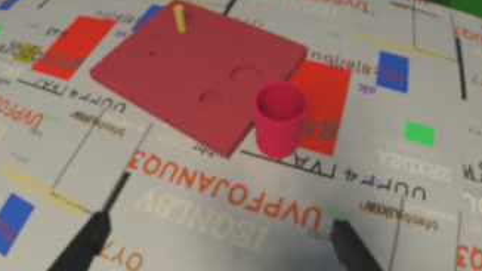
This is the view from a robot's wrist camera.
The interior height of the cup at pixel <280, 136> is 5.2 cm.
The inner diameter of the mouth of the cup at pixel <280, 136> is 4.1 cm.
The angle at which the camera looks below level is 56 deg.
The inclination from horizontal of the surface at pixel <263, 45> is 0 deg.
